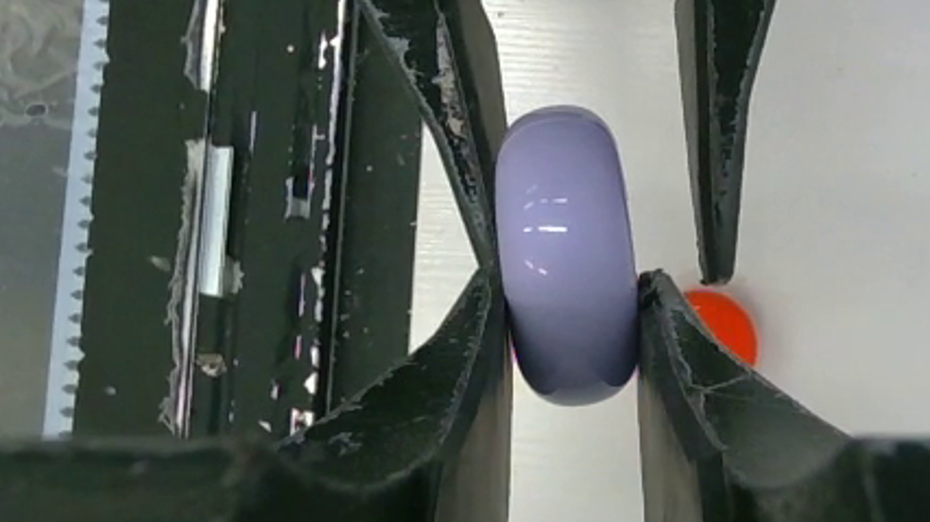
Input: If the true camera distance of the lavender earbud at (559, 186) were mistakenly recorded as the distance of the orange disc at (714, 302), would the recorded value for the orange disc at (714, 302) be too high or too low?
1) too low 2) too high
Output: 1
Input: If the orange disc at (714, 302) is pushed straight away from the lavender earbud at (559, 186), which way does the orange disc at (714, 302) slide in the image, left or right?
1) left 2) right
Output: 2
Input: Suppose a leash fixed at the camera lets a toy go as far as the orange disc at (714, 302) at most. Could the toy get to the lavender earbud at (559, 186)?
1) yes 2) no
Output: 1
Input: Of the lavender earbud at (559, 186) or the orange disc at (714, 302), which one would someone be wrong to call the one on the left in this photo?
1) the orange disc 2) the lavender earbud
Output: 1
